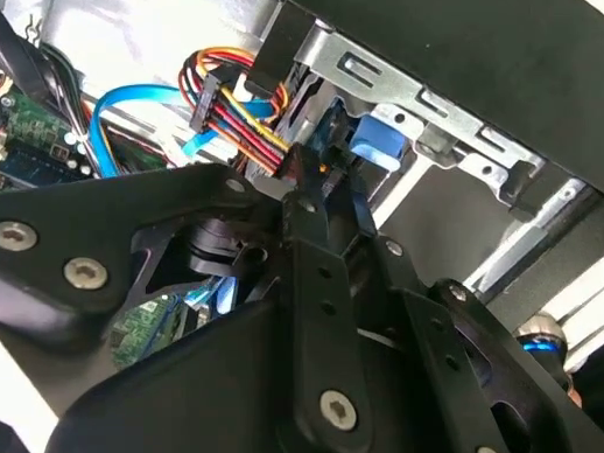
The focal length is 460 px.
| measured depth of point column 543, row 144 | 0.130 meters |
| foreground pick, point column 25, row 390 vs point column 598, row 381 | point column 25, row 390 |
| farther-by point column 436, row 362 vs point column 33, row 301 | 0.021 meters |
| nearer of point column 426, row 362 and point column 538, row 63 | point column 426, row 362 |
| real distance point column 543, row 144 to point column 598, row 381 | 0.788 meters |
| point column 426, row 362 to point column 25, row 390 straight line | 0.063 meters |
| distance from point column 538, row 63 to point column 33, row 301 | 0.123 meters |
